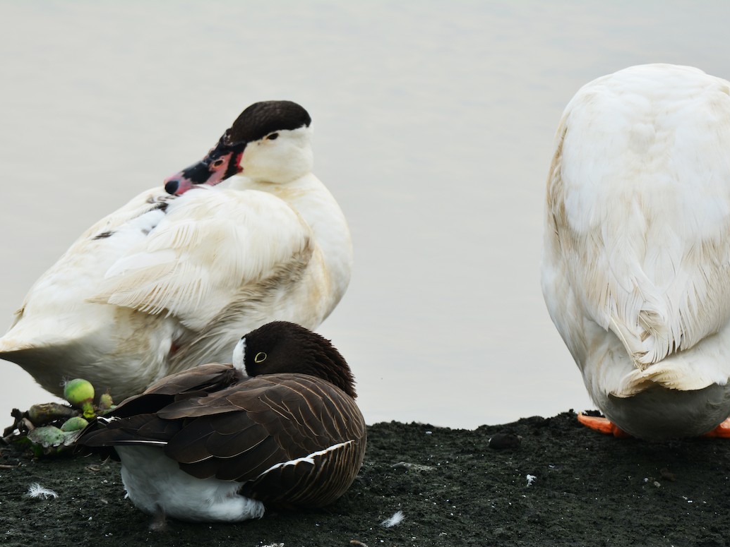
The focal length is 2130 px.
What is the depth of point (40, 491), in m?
8.250
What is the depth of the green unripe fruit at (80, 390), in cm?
958.6
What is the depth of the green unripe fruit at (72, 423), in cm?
937.5
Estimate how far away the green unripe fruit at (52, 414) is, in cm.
969.5
